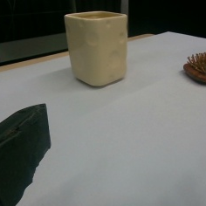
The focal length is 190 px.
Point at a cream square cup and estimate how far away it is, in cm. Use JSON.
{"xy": [98, 48], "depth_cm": 28.9}
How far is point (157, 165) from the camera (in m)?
0.190
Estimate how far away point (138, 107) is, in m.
0.279
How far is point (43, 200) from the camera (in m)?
0.159
